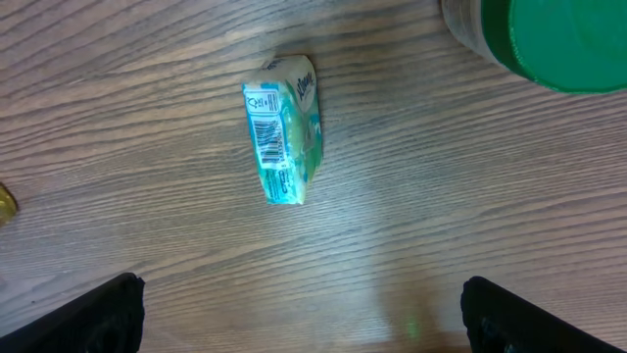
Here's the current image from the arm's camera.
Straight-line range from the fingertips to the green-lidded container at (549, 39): 10.9cm.
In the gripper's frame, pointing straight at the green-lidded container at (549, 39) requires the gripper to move up.
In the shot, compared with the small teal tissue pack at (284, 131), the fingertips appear lower.
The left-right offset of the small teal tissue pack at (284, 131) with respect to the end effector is 1.4cm to the left.
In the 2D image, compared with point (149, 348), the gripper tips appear higher.
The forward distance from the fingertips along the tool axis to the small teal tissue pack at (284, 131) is 8.1cm.
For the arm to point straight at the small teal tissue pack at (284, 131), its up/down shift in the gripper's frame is 2.5cm up.
